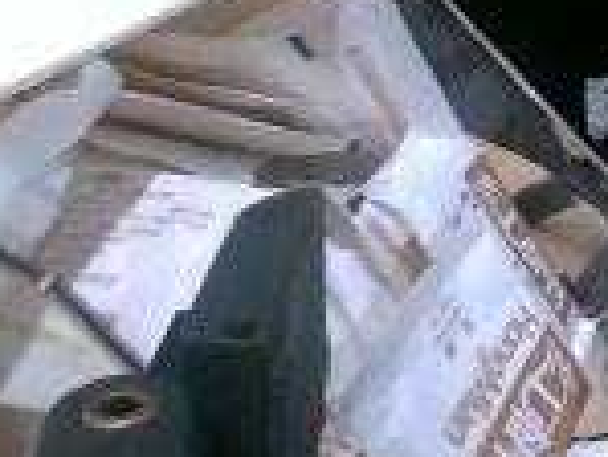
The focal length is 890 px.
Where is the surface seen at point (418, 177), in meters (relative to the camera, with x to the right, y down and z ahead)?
(0.026, -0.011, 0.194)

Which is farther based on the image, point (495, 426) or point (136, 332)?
point (495, 426)

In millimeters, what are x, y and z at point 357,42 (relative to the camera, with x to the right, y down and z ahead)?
(13, -45, 212)

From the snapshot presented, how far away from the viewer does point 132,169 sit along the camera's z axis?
169mm

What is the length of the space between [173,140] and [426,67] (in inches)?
2.78

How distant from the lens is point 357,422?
15.1 cm

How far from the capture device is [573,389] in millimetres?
180

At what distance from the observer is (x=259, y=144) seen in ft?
0.607

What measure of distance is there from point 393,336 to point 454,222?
0.110ft

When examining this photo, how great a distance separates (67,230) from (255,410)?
93 mm

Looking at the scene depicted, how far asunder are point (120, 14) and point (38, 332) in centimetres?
5.5

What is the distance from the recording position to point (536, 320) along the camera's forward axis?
0.182 meters

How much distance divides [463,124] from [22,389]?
0.402 ft

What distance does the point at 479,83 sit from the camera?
8.54 inches

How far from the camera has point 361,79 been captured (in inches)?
8.36

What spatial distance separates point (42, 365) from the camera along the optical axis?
0.143m

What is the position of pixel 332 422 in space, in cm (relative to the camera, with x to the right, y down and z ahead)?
(0.5, 3.3, 15.1)

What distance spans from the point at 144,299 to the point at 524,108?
118mm

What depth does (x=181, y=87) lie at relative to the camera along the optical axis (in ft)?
0.650
